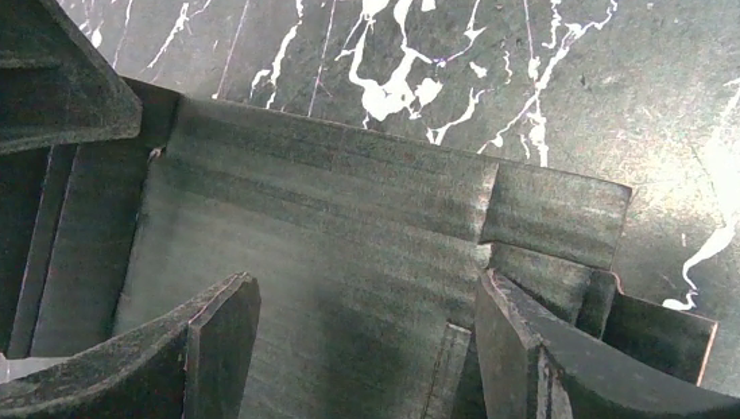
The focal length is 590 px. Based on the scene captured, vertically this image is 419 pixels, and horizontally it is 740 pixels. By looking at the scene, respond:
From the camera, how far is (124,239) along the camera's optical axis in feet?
0.68

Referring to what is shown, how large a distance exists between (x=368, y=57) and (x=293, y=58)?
28 millimetres

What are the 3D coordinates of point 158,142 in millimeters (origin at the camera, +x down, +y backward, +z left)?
(-24, -208, 74)

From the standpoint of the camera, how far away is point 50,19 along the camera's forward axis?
16.0cm

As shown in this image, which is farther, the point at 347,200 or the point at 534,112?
the point at 347,200

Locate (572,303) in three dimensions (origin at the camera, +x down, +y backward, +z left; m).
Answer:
(0.023, -0.140, -0.049)

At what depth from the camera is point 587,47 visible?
0.481 ft

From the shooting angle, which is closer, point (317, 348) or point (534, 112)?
point (534, 112)

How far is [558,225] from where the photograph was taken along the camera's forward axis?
0.14 metres

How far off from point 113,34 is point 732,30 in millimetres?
210

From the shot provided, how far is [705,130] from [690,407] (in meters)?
0.09

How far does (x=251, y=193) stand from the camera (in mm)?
189

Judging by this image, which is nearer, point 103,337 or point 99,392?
point 99,392

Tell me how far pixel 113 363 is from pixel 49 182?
0.12 meters

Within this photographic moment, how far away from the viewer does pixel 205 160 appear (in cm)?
20.0

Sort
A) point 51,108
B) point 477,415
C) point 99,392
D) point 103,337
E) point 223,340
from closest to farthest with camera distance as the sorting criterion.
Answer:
point 99,392
point 223,340
point 477,415
point 51,108
point 103,337

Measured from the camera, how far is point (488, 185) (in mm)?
153

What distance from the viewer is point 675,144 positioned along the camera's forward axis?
13.5 cm

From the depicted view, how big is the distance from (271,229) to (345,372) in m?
0.05

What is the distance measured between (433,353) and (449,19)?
0.09 metres

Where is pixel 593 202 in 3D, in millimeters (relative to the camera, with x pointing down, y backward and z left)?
(-2, -141, -55)

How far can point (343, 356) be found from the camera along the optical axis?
169 millimetres

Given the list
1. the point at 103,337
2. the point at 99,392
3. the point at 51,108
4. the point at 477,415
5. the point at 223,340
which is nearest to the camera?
the point at 99,392
